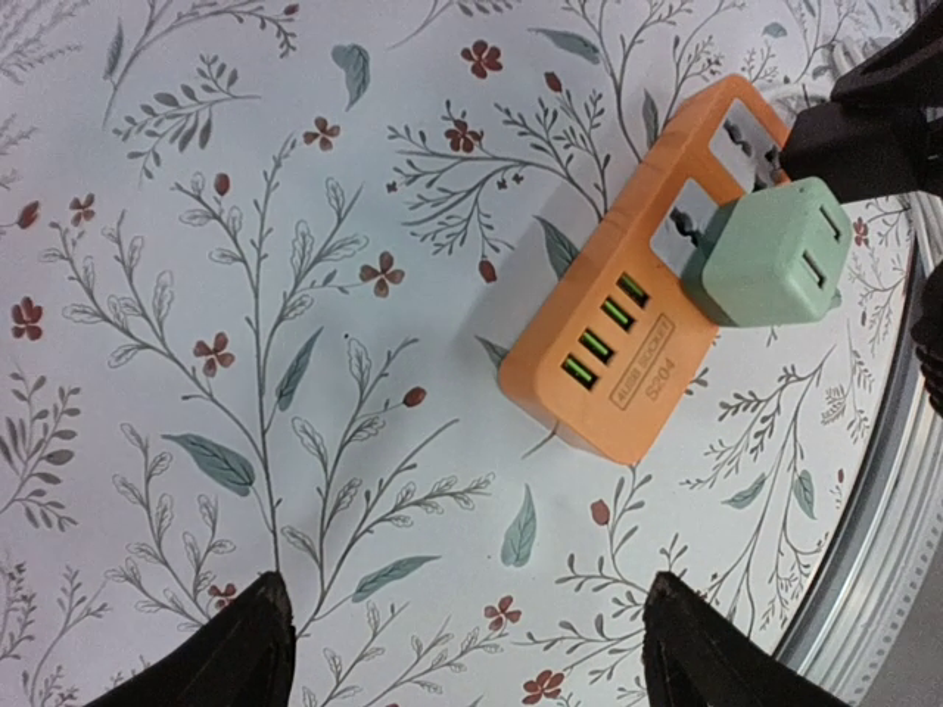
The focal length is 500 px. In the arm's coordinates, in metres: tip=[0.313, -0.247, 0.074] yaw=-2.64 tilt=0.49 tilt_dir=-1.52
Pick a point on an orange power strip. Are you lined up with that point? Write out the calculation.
Orange power strip: at (604, 364)
Spot straight below the gripper: (419, 499)
Gap right in the image ≈ 0.052 m
Gap up in the image ≈ 0.048 m
Image right, in the arm's axes = (cos(yaw), sin(yaw)) = (cos(-2.64), sin(-2.64)) = (-0.877, -0.481)
Image up, in the arm's axes = (-sin(yaw), cos(yaw)) = (0.481, -0.877)
Move = gap right × image right + gap up × image up = 0.052 × (-0.877, -0.481) + 0.048 × (0.481, -0.877) = (-0.023, -0.067) m
Target = tip + move = (0.313, -0.247) + (-0.023, -0.067) = (0.290, -0.314) m
Length of the move = √((-0.023)² + (-0.067)²) = 0.071 m
Lined up (within 0.02 m)? 0.071 ≥ 0.02, so no
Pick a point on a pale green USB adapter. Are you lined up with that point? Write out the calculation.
Pale green USB adapter: at (768, 264)
Spot straight below the gripper: (419, 499)
Gap right in the image ≈ 0.082 m
Gap up in the image ≈ 0.075 m
Image right, in the arm's axes = (cos(yaw), sin(yaw)) = (cos(-2.64), sin(-2.64)) = (-0.877, -0.481)
Image up, in the arm's axes = (-sin(yaw), cos(yaw)) = (0.481, -0.877)
Move = gap right × image right + gap up × image up = 0.082 × (-0.877, -0.481) + 0.075 × (0.481, -0.877) = (-0.036, -0.105) m
Target = tip + move = (0.313, -0.247) + (-0.036, -0.105) = (0.277, -0.352) m
Length of the move = √((-0.036)² + (-0.105)²) = 0.111 m
Lined up (within 0.02 m)? 0.111 ≥ 0.02, so no
